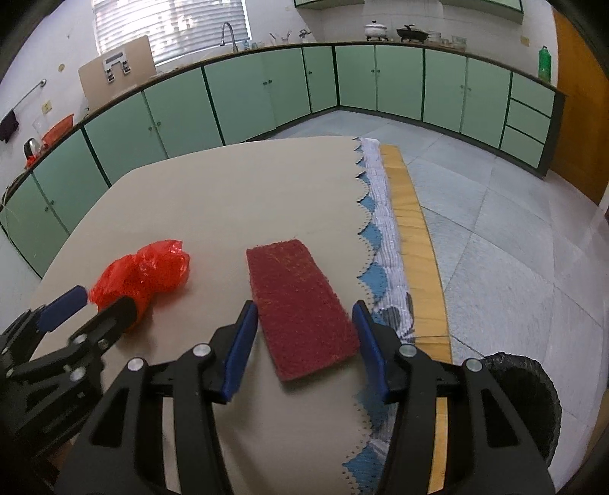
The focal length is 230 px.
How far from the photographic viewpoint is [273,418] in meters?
0.094

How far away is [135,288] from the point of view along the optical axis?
0.124 meters

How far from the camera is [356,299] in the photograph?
0.133m

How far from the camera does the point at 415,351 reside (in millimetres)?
72

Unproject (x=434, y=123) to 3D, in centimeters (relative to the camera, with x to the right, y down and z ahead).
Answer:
(106.1, -104.7, 152.0)

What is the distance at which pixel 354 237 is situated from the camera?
0.547 feet

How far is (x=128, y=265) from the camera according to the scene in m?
0.123

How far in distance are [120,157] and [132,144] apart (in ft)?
0.362

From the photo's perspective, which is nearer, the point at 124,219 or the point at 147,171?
the point at 124,219

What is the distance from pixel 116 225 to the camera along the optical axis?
24.3 centimetres

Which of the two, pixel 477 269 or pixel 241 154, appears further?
pixel 477 269

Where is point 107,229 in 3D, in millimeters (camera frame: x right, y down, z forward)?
(-285, -28, 243)

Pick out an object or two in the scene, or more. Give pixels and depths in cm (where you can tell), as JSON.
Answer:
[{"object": "table", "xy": [236, 190], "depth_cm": 23.7}, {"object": "black bin", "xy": [533, 400]}]

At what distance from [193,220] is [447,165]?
1435mm

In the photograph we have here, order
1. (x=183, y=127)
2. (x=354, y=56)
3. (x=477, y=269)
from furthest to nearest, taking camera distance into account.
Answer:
(x=354, y=56) > (x=183, y=127) > (x=477, y=269)

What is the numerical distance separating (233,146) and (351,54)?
210.0 centimetres

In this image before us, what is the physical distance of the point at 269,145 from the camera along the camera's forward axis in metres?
0.311

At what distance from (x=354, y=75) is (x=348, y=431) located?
240.8 centimetres
